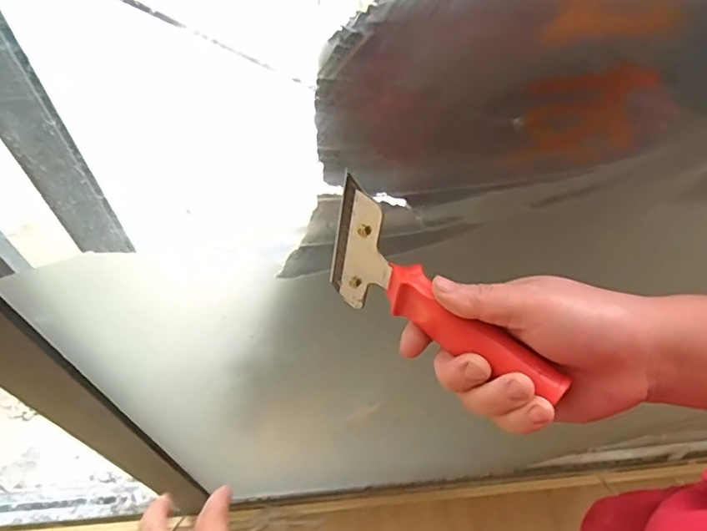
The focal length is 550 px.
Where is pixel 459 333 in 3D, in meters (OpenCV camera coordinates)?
(0.059, 0.038, 0.308)

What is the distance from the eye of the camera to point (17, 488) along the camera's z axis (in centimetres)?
115.3

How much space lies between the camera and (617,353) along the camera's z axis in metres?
0.279

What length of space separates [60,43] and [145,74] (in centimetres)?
17.8

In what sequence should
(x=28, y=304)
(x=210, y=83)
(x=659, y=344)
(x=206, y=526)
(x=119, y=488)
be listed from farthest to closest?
(x=210, y=83) → (x=119, y=488) → (x=28, y=304) → (x=206, y=526) → (x=659, y=344)

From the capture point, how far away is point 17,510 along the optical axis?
1116 millimetres

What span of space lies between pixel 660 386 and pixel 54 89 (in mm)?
1277

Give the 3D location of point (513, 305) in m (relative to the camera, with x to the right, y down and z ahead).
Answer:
(0.083, 0.021, 0.286)

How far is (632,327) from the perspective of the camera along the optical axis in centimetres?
27.7

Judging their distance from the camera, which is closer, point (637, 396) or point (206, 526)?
point (637, 396)

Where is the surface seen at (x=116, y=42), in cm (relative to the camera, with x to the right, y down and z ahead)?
(-52.7, -49.6, 123.2)

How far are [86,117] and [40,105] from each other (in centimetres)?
32.3

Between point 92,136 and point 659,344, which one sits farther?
point 92,136

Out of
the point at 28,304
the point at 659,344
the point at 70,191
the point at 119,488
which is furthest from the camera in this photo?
the point at 119,488

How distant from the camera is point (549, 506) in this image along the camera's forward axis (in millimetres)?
1122

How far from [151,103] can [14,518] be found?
91.3 cm

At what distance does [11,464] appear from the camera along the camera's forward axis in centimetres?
118.5

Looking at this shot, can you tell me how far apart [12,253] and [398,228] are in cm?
29.2

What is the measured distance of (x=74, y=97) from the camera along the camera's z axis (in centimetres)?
121.5

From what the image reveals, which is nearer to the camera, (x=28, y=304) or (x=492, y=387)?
(x=492, y=387)

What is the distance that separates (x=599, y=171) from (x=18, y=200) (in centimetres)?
162.5

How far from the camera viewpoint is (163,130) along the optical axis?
129.7 cm

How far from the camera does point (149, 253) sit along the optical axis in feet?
4.356
